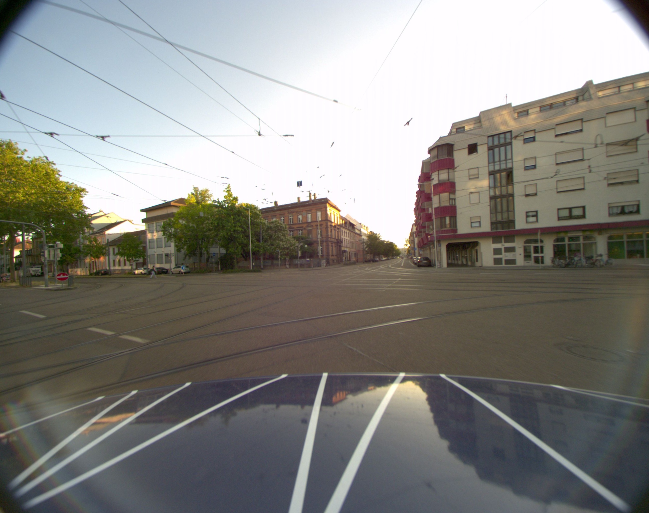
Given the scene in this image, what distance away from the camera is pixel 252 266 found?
35.6 metres

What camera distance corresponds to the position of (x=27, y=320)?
7.74 meters

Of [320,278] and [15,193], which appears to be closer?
[320,278]

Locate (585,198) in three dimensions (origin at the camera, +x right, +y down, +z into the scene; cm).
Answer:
(2479, -580, 2178)

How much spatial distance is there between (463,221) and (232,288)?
83.7ft

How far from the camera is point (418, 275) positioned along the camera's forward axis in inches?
711

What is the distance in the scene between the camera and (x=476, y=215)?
25687mm

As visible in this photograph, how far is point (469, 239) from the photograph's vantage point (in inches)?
1026

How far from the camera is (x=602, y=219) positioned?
2128cm

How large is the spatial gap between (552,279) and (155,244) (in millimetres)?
66736

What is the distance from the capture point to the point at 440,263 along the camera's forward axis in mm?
28799

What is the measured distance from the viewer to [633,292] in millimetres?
8217

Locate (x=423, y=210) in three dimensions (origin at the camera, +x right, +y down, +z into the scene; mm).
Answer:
(16544, -8211, 38817)

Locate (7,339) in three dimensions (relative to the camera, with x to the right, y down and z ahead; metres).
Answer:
(-8.07, 2.02, 5.77)

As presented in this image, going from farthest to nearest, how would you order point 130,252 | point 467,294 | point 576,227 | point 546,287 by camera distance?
point 130,252, point 576,227, point 546,287, point 467,294

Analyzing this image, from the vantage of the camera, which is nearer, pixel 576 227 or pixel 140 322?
pixel 140 322

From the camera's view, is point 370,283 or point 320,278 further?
point 320,278

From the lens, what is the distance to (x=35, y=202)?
2349 centimetres

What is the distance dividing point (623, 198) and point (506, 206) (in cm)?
842

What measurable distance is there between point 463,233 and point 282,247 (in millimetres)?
27325

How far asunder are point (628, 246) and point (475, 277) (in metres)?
19.2

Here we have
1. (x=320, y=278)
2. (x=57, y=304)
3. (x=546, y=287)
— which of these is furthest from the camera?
(x=320, y=278)

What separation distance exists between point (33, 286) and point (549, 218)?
49849mm
